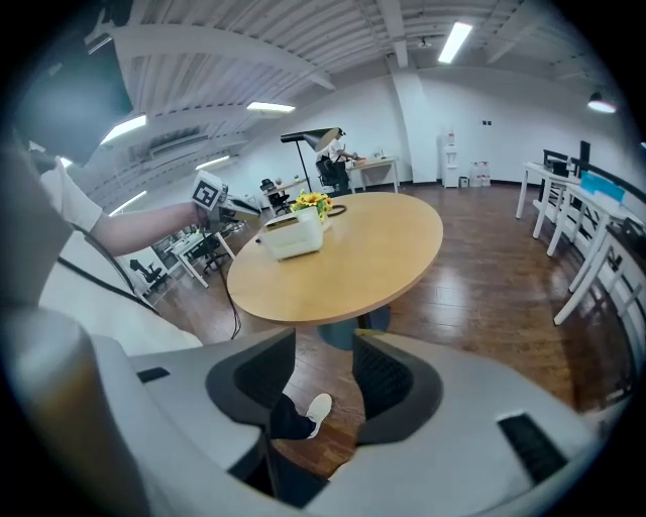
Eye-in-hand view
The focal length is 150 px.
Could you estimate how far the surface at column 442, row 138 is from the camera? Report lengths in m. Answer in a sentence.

That's 2.26 m.

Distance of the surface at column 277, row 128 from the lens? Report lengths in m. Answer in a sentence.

It's 3.37 m away.

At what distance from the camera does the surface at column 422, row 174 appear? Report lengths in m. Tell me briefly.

About 2.96 m.

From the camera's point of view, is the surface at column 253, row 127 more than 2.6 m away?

Yes.

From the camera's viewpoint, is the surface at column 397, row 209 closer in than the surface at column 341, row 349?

Yes.

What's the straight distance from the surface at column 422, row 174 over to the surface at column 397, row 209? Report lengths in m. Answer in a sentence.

The distance is about 3.57 m.

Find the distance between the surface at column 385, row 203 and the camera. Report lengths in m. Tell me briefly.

0.67 m from the camera.

